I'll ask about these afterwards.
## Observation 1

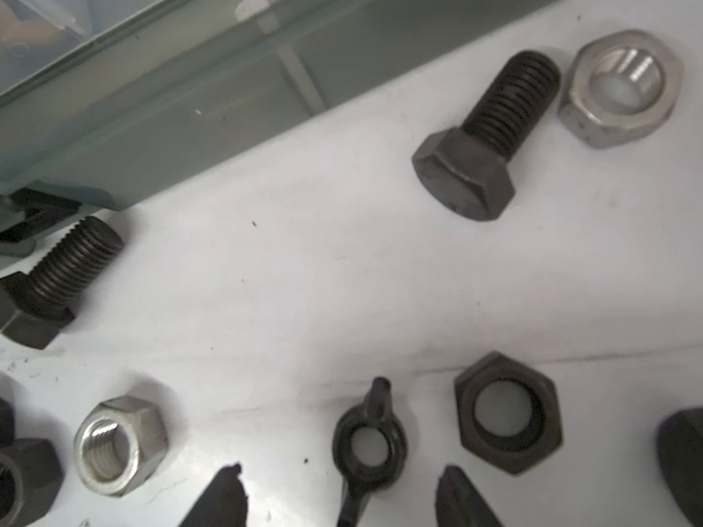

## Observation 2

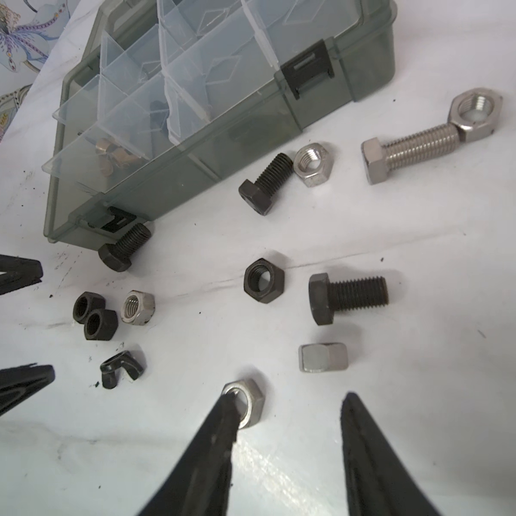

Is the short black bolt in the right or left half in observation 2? right
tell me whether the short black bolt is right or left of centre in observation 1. left
